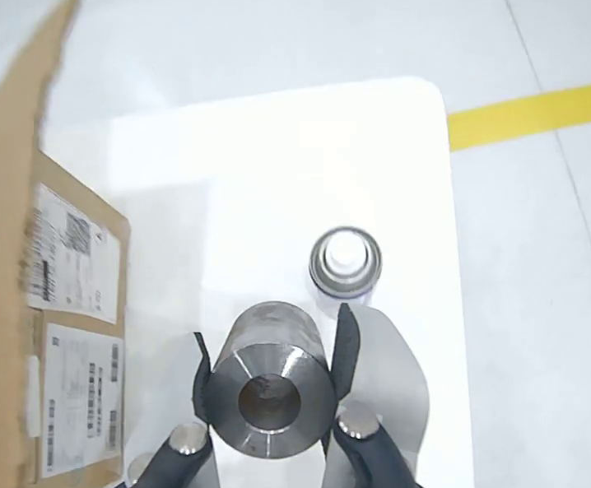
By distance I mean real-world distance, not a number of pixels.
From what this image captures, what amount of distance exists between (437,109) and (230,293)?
24.5 centimetres

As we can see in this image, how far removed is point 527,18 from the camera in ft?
3.59

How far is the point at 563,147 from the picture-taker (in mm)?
962

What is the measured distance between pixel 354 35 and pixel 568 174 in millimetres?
632

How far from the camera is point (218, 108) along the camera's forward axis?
39.7cm

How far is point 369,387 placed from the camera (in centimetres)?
9.0

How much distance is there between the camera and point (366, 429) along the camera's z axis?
0.08 metres

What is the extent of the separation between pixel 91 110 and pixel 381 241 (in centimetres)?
110.7

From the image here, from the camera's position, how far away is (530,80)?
40.65 inches

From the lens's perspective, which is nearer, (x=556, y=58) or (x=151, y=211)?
(x=151, y=211)

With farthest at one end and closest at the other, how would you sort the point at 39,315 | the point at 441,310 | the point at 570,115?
the point at 570,115
the point at 441,310
the point at 39,315

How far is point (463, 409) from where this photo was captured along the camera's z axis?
0.30 m

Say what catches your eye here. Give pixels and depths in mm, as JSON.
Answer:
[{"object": "steel cylinder", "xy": [269, 399], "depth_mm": 106}, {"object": "small can", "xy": [346, 263], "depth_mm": 238}]

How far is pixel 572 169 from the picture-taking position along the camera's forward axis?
37.09 inches

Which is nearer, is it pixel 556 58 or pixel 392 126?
pixel 392 126

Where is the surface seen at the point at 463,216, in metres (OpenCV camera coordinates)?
(0.371, -0.053, 0.931)

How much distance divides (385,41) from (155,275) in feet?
3.27

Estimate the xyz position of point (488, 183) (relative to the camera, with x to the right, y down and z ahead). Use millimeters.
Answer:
(433, -128, 950)
